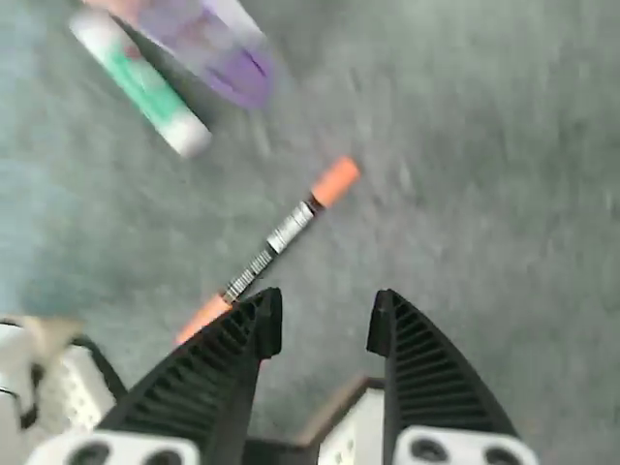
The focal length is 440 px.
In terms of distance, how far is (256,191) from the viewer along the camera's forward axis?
8.89 inches

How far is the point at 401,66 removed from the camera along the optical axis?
0.690ft

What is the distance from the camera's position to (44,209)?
0.792 feet

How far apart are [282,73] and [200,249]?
10.1 centimetres

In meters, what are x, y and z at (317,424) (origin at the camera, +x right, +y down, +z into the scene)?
(-0.001, 0.106, 0.243)

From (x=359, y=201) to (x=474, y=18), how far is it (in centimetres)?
10.0

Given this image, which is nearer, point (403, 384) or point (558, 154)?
point (403, 384)

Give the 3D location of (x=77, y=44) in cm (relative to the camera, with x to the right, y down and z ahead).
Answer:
(-12.6, -9.8, 22.7)

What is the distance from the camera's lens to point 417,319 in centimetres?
11.4

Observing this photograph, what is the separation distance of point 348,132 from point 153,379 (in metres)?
0.16

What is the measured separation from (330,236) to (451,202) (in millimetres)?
63

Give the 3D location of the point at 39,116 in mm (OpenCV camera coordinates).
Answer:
(-150, -62, 234)

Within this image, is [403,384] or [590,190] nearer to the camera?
[403,384]

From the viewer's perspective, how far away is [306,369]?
238 mm

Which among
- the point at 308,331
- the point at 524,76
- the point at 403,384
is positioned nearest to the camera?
the point at 403,384

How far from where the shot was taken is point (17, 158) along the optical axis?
23.9 centimetres

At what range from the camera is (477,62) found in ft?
0.68

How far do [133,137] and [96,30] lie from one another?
0.05 metres

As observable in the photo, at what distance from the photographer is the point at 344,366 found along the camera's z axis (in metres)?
0.24

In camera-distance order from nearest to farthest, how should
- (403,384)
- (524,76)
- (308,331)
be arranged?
1. (403,384)
2. (524,76)
3. (308,331)

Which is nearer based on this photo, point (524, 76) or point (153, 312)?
point (524, 76)

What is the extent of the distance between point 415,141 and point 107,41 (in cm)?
15.4

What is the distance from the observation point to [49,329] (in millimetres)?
248
